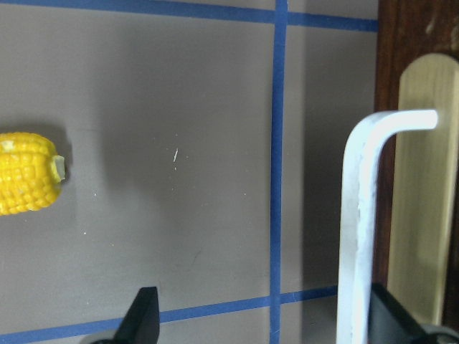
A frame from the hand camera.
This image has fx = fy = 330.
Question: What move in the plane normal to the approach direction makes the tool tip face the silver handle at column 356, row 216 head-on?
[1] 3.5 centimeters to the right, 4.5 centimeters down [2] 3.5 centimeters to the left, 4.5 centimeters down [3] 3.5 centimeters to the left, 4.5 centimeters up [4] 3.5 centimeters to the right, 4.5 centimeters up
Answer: [4]

